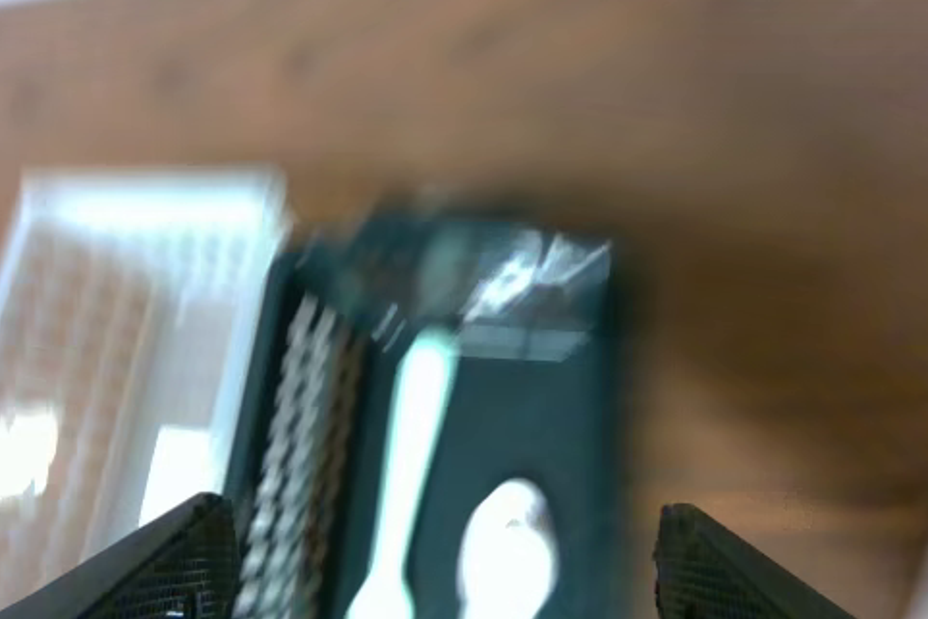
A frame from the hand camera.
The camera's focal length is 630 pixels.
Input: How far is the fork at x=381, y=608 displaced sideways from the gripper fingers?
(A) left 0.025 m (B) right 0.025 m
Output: A
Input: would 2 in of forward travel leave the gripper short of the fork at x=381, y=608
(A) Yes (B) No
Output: A
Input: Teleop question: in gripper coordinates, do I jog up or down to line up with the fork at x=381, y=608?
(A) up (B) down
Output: B
